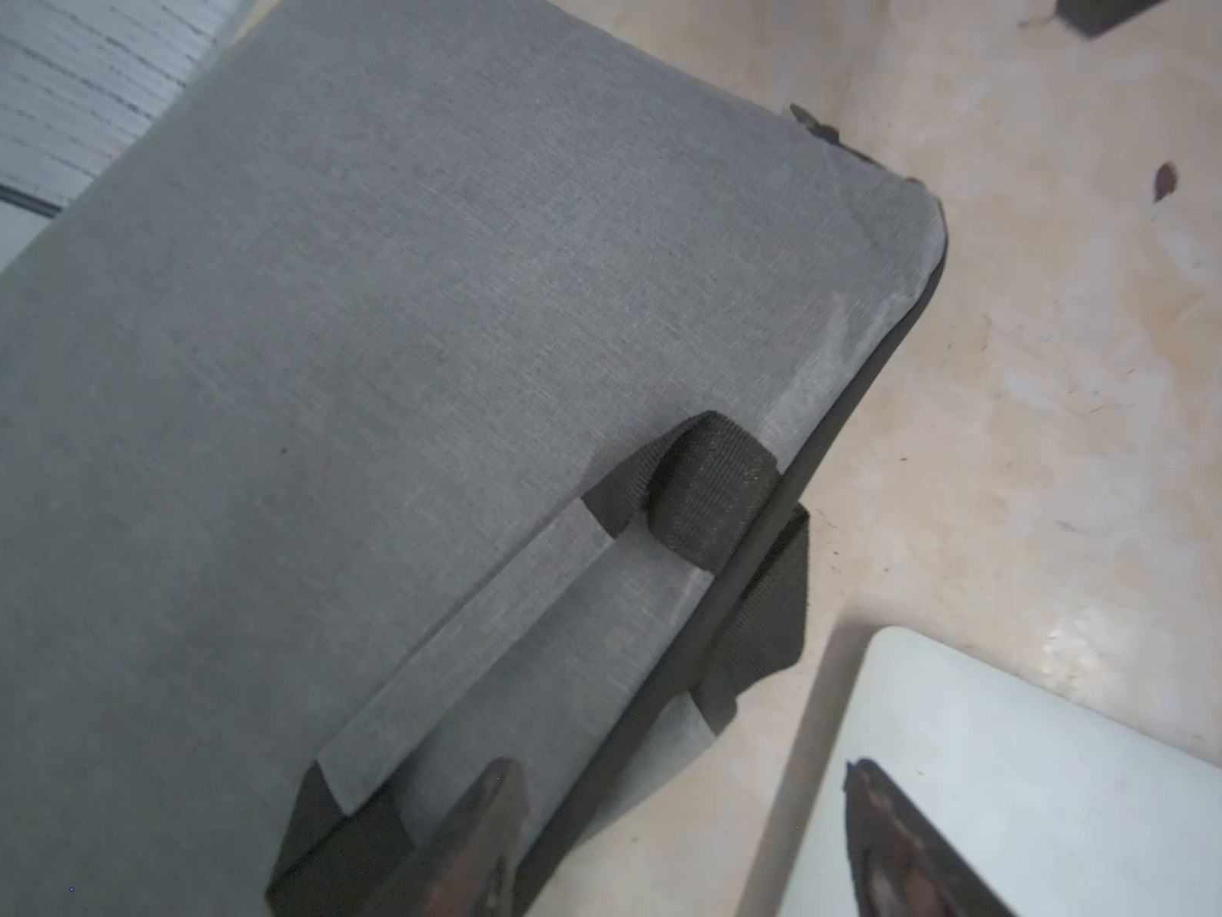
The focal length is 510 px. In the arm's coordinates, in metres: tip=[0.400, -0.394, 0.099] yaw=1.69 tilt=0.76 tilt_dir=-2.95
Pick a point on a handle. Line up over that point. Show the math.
Handle: pixel (710, 491)
Going straight down, the gripper lands at: (672, 730)
Offset right in the picture ≈ 0.012 m
Offset up in the picture ≈ 0.055 m
Picture right, in the arm's axes = (cos(yaw), sin(yaw)) = (cos(1.69), sin(1.69)) = (-0.119, 0.993)
Picture up, in the arm's axes = (-sin(yaw), cos(yaw)) = (-0.993, -0.119)
Move = offset right × picture right + offset up × picture up = 0.012 × (-0.119, 0.993) + 0.055 × (-0.993, -0.119) = (-0.056, 0.005) m
Goal = tip + move = (0.400, -0.394) + (-0.056, 0.005) = (0.344, -0.389) m
Distance to move = √((-0.056)² + 0.005²) = 0.056 m
Lined up already (within 0.02 m)? 0.056 ≥ 0.02, so no
